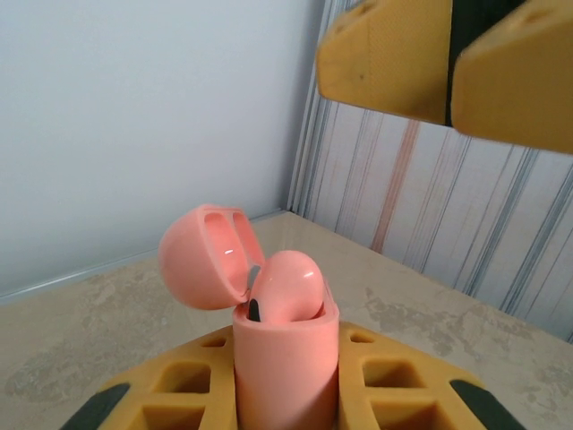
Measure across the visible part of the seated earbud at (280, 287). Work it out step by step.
Real size ≈ 1.4 cm
Endpoints: (252, 287), (323, 287)
Size in the image = 323 - 252 = 71 px
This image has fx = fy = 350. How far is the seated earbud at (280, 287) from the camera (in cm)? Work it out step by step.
Distance from the camera = focal length × real size / size in the image = 350 × 1.4 / 71 = 6.9 cm
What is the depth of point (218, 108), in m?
0.740
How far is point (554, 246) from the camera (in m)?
0.638
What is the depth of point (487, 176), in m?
0.686
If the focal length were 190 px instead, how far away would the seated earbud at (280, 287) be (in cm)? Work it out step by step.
Distance from the camera = focal length × real size / size in the image = 190 × 1.4 / 71 = 3.7 cm
